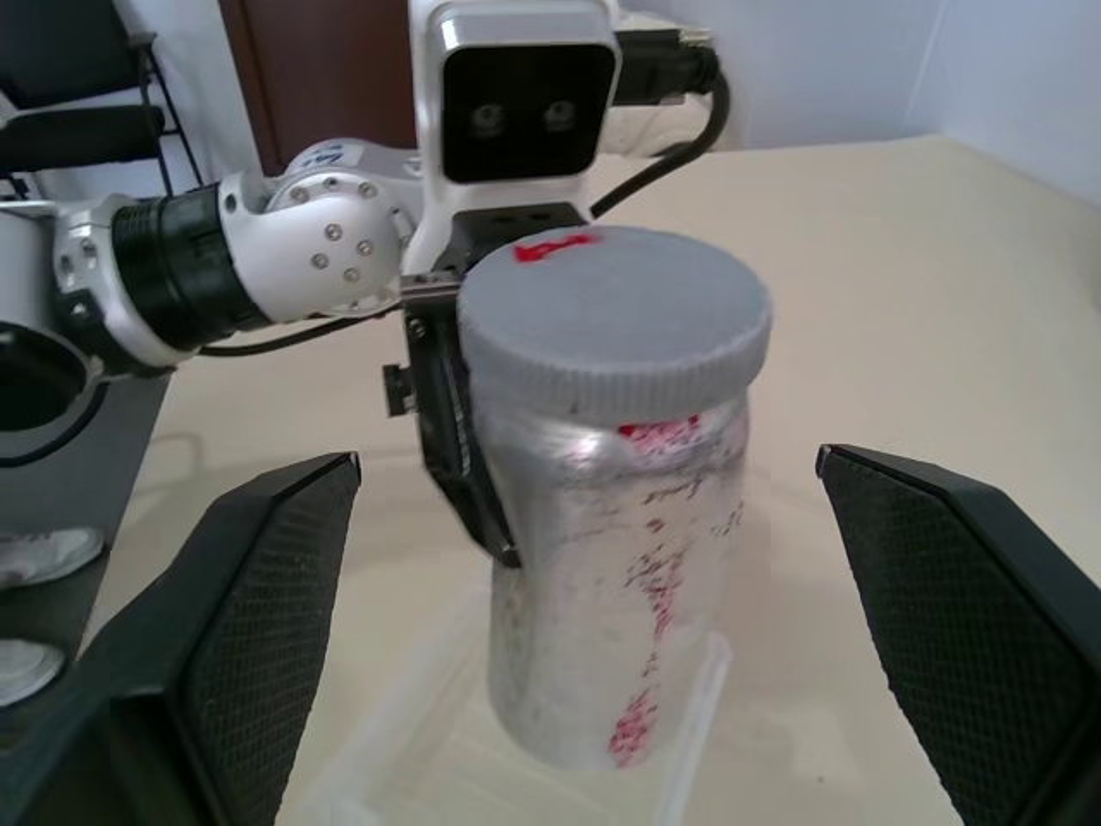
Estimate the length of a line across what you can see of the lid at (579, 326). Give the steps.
Actual size ≈ 5.0 cm
Endpoints: (461, 326), (769, 326)
Size in pixels = 769 - 461 = 308 px
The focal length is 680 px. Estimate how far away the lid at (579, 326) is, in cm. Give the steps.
Depth = focal length × actual size / size in pixels = 680 × 5.0 / 308 = 11.0 cm
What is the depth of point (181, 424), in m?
0.383
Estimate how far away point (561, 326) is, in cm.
10.8
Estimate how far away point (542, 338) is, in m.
0.106
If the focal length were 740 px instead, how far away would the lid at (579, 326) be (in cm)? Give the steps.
Depth = focal length × actual size / size in pixels = 740 × 5.0 / 308 = 12.0 cm
